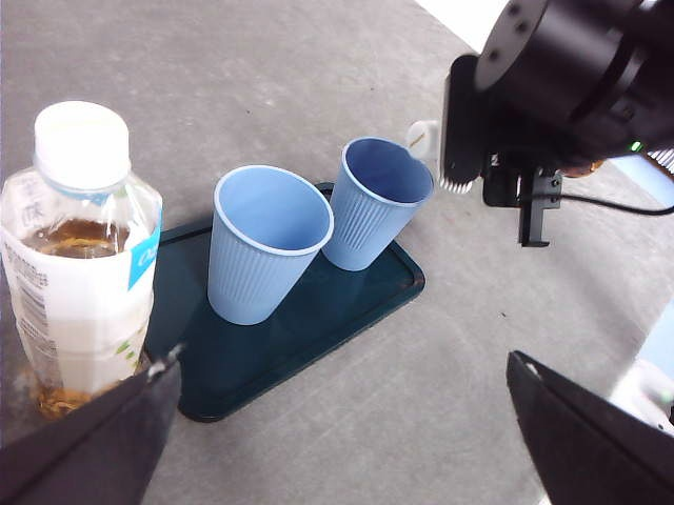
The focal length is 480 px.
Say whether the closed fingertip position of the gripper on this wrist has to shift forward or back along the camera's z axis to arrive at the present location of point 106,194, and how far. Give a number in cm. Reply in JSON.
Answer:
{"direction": "forward", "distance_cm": 6.5}

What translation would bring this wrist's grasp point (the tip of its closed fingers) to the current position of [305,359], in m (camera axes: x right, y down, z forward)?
(-0.033, 0.057, 0.266)

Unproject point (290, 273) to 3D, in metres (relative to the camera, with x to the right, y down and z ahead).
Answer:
(-0.038, 0.014, 0.333)

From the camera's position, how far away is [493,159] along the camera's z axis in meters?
0.303

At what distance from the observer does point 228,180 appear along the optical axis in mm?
329

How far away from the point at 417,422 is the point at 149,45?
532 mm

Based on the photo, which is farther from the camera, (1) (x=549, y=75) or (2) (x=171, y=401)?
(1) (x=549, y=75)

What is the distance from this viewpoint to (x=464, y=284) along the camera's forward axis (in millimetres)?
525

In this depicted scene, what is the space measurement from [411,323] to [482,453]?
12.7cm

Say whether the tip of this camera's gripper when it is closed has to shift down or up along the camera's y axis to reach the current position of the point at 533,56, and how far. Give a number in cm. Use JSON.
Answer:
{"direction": "up", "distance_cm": 12.4}

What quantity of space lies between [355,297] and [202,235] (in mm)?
152

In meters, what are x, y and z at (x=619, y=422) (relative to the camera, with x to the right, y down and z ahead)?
(0.049, 0.030, 0.085)

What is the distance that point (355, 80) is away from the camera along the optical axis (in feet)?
2.392

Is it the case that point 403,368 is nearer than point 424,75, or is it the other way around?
point 403,368

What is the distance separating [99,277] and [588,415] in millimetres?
181

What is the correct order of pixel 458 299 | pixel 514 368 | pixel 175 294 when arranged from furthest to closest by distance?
pixel 458 299 > pixel 175 294 > pixel 514 368

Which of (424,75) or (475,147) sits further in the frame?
(424,75)

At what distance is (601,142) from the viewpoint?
249mm

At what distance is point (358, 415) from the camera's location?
38.1 centimetres

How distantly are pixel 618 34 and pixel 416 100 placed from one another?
55.6 centimetres

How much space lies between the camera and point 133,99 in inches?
20.36

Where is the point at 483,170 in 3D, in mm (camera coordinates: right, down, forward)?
(88, -53, 305)

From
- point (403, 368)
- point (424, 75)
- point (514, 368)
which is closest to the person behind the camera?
point (514, 368)

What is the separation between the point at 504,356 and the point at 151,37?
56.2 cm

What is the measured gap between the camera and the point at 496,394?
44.5cm

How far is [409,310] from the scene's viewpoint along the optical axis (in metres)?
0.470

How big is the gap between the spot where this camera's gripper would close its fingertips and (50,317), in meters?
0.155
